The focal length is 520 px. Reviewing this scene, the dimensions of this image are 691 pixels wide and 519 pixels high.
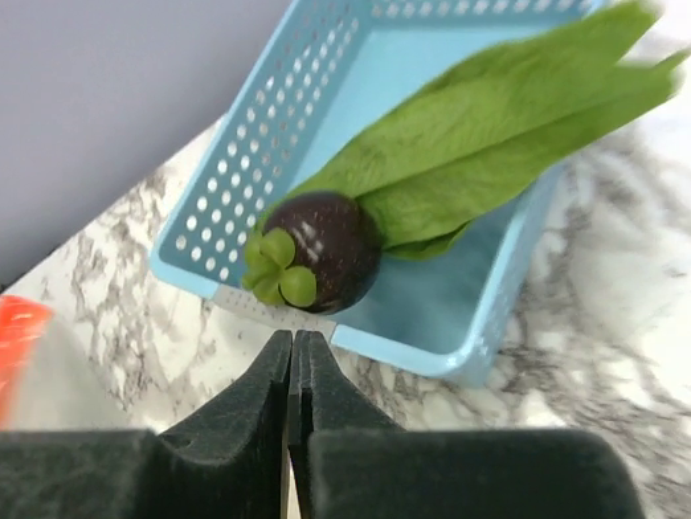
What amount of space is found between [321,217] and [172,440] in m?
0.19

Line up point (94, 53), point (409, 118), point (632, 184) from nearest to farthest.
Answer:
point (409, 118) < point (632, 184) < point (94, 53)

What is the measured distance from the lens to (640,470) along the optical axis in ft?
0.81

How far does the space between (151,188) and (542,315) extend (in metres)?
0.36

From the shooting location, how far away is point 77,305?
0.45 meters

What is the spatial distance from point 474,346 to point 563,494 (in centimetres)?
19.5

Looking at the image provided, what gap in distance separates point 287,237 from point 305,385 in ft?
0.50

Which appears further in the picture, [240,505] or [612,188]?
[612,188]

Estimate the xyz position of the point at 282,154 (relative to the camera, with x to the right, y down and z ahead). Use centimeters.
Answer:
(-4.9, -8.0, 40.1)

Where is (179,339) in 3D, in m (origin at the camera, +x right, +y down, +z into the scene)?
(-0.127, 0.061, 0.391)

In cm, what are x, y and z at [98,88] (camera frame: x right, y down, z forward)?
(-22.0, -15.3, 45.6)

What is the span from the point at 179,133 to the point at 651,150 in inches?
16.20

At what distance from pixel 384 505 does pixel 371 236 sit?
0.761 ft

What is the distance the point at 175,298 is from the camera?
0.41 meters

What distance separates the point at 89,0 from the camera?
0.41 m

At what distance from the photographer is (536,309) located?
0.30 metres

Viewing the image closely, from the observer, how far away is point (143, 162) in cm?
52.6

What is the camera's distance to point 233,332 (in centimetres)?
37.4

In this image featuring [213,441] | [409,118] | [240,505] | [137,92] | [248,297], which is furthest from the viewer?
[137,92]

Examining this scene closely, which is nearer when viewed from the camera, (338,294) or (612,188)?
(338,294)

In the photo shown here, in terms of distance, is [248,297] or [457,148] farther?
[248,297]

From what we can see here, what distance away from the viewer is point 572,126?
0.673 ft

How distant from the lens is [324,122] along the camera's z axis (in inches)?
16.89
